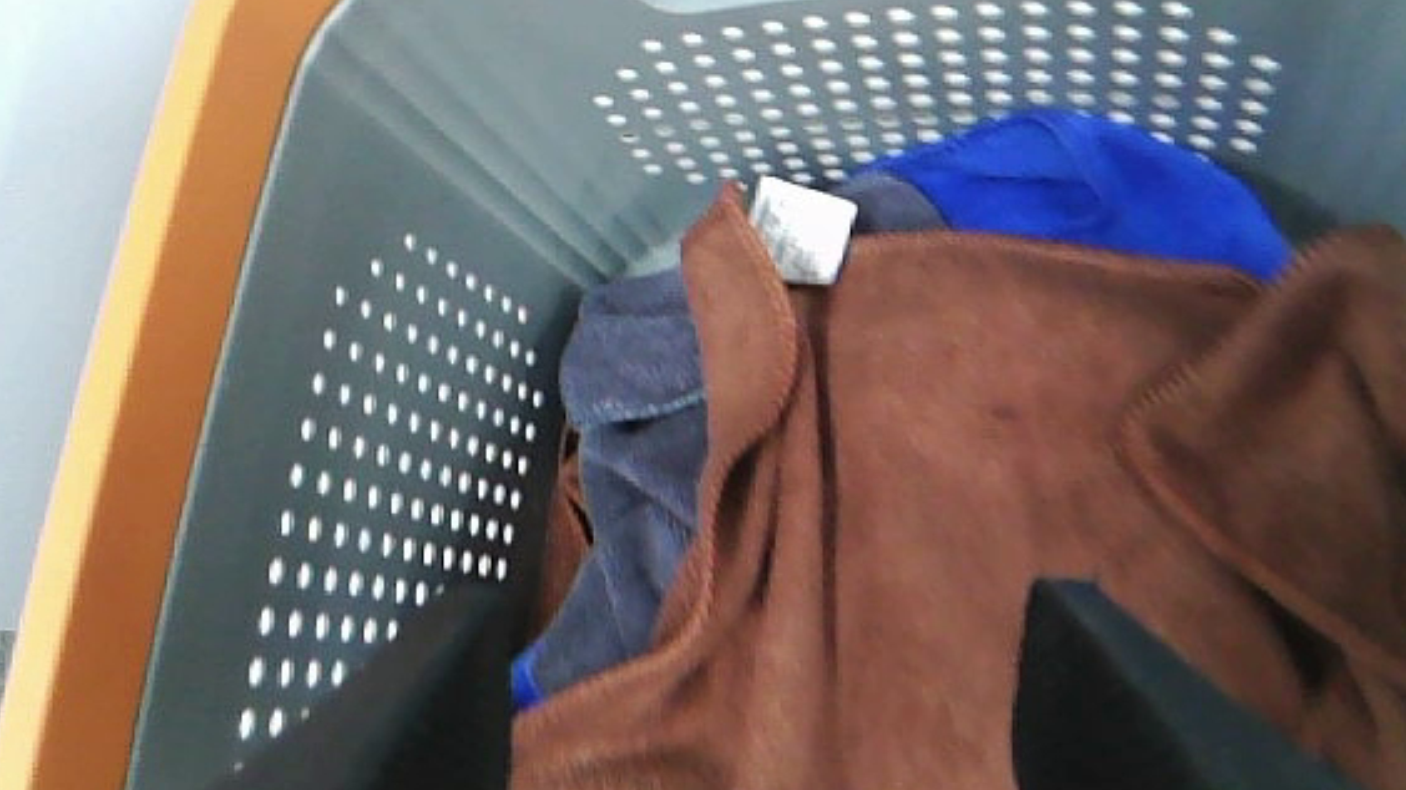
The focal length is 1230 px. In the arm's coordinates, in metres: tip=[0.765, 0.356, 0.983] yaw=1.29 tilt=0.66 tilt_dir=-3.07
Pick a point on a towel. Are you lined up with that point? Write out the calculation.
Towel: pixel (966, 629)
Going straight down, the gripper lands at: (925, 667)
Offset right in the image ≈ 0.009 m
Offset up in the image ≈ 0.009 m
Image right, in the arm's axes = (cos(yaw), sin(yaw)) = (cos(1.29), sin(1.29)) = (0.277, 0.961)
Image up, in the arm's axes = (-sin(yaw), cos(yaw)) = (-0.961, 0.277)
Move = offset right · image right + offset up · image up = 0.009 · (0.277, 0.961) + 0.009 · (-0.961, 0.277) = (-0.006, 0.011) m
New position = tip + move = (0.765, 0.356) + (-0.006, 0.011) = (0.759, 0.367) m
Distance to move = √((-0.006)² + 0.011²) = 0.013 m
Lined up (within 0.02 m)? 0.013 < 0.02, so yes
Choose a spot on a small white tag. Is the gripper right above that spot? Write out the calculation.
Small white tag: pixel (803, 230)
Going straight down, the gripper lands at: (925, 667)
Offset right in the image ≈ -0.032 m
Offset up in the image ≈ 0.112 m
Image right, in the arm's axes = (cos(yaw), sin(yaw)) = (cos(1.29), sin(1.29)) = (0.277, 0.961)
Image up, in the arm's axes = (-sin(yaw), cos(yaw)) = (-0.961, 0.277)
Move = offset right · image right + offset up · image up = -0.032 · (0.277, 0.961) + 0.112 · (-0.961, 0.277) = (-0.116, 0.000) m
New position = tip + move = (0.765, 0.356) + (-0.116, 0.000) = (0.649, 0.356) m
Distance to move = √((-0.116)² + 0.000²) = 0.116 m
Lined up (within 0.02 m)? 0.116 ≥ 0.02, so no
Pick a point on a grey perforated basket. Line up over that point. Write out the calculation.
Grey perforated basket: pixel (412, 305)
Going straight down, the gripper lands at: (925, 667)
Offset right in the image ≈ -0.125 m
Offset up in the image ≈ 0.087 m
Image right, in the arm's axes = (cos(yaw), sin(yaw)) = (cos(1.29), sin(1.29)) = (0.277, 0.961)
Image up, in the arm's axes = (-sin(yaw), cos(yaw)) = (-0.961, 0.277)
Move = offset right · image right + offset up · image up = -0.125 · (0.277, 0.961) + 0.087 · (-0.961, 0.277) = (-0.118, -0.096) m
New position = tip + move = (0.765, 0.356) + (-0.118, -0.096) = (0.647, 0.260) m
Distance to move = √((-0.118)² + (-0.096)²) = 0.152 m
Lined up already (within 0.02 m)? 0.152 ≥ 0.02, so no
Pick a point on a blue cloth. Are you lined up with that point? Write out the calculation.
Blue cloth: pixel (1113, 180)
Going straight down, the gripper lands at: (925, 667)
Offset right in the image ≈ 0.047 m
Offset up in the image ≈ 0.124 m
Image right, in the arm's axes = (cos(yaw), sin(yaw)) = (cos(1.29), sin(1.29)) = (0.277, 0.961)
Image up, in the arm's axes = (-sin(yaw), cos(yaw)) = (-0.961, 0.277)
Move = offset right · image right + offset up · image up = 0.047 · (0.277, 0.961) + 0.124 · (-0.961, 0.277) = (-0.106, 0.080) m
New position = tip + move = (0.765, 0.356) + (-0.106, 0.080) = (0.659, 0.436) m
Distance to move = √((-0.106)² + 0.080²) = 0.133 m
Lined up (within 0.02 m)? 0.133 ≥ 0.02, so no
